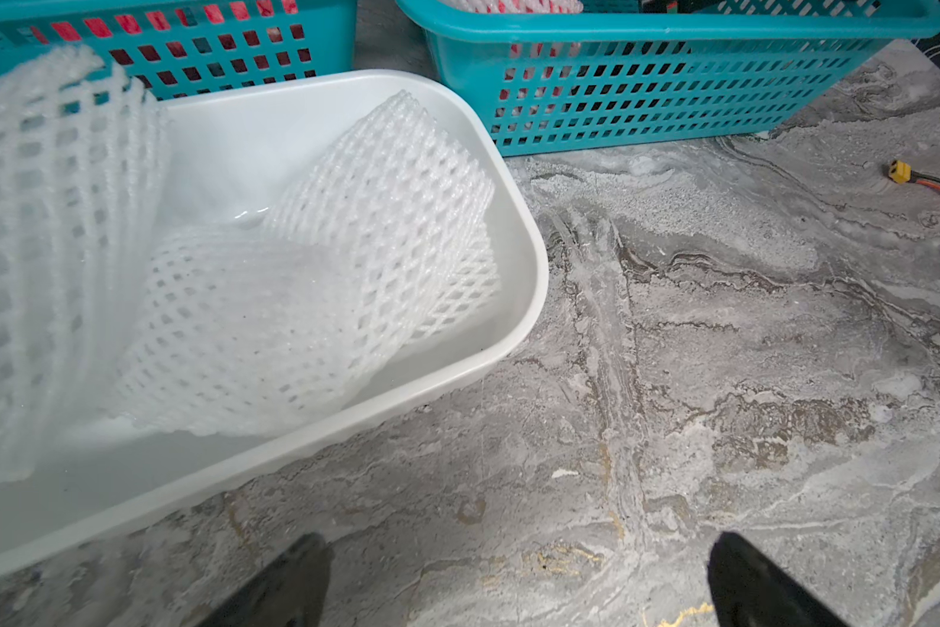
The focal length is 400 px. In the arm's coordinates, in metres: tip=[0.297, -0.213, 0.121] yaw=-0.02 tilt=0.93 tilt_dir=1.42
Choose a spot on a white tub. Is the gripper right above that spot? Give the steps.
White tub: at (528, 257)
Going straight down, the gripper lands at: (484, 551)
Gap right in the picture ≈ 0.010 m
Gap up in the picture ≈ 0.113 m
Picture right, in the arm's axes = (cos(yaw), sin(yaw)) = (cos(-0.02), sin(-0.02)) = (1.000, -0.020)
Picture up, in the arm's axes = (-sin(yaw), cos(yaw)) = (0.020, 1.000)
Move = gap right · picture right + gap up · picture up = 0.010 · (1.000, -0.020) + 0.113 · (0.020, 1.000) = (0.012, 0.113) m
Target = tip + move = (0.297, -0.213) + (0.012, 0.113) = (0.309, -0.100) m
Length of the move = √(0.012² + 0.113²) = 0.114 m
Lined up (within 0.02 m)? 0.114 ≥ 0.02, so no
